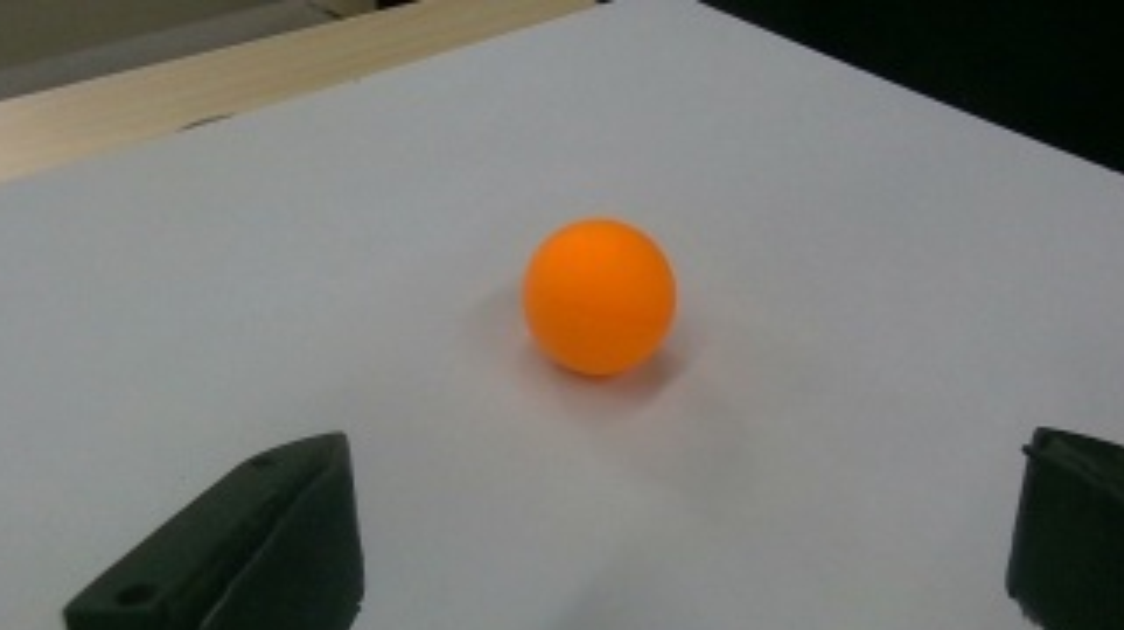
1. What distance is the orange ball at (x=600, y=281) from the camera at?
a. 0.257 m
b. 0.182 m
b
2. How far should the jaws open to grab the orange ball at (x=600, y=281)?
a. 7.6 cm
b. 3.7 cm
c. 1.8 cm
b
